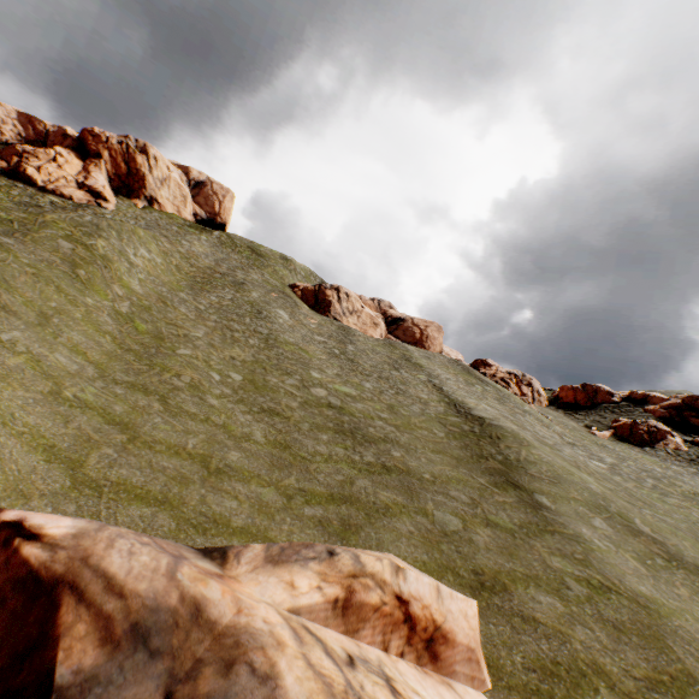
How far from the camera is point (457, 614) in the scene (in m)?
9.09

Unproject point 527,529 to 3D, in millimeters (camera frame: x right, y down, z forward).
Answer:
(7413, 7521, 16005)

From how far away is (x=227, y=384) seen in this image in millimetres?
22647

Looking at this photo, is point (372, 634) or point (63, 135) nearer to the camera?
point (372, 634)

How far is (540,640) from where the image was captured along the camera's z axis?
1050cm

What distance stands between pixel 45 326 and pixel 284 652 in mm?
17693

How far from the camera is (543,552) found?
1459cm

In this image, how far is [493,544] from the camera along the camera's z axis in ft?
47.7

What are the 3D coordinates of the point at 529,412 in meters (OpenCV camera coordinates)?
(19.68, 6.84, 41.96)

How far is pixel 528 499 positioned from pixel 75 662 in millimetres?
18737

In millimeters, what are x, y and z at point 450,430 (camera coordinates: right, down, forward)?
(6958, 5563, 26494)

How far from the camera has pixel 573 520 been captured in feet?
58.9

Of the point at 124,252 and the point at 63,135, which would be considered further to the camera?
the point at 63,135

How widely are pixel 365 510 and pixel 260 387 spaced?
37.6 ft

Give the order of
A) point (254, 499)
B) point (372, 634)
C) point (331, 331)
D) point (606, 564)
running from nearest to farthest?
1. point (372, 634)
2. point (254, 499)
3. point (606, 564)
4. point (331, 331)

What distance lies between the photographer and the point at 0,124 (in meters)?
58.0

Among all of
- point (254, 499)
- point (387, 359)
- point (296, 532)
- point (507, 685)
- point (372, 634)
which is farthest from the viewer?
point (387, 359)

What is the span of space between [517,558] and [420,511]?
12.4 feet

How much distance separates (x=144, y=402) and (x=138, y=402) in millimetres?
270

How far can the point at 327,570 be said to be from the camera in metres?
8.02

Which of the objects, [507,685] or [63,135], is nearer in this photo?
[507,685]

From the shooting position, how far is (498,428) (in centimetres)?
2729

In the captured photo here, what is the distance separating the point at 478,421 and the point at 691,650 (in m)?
17.3
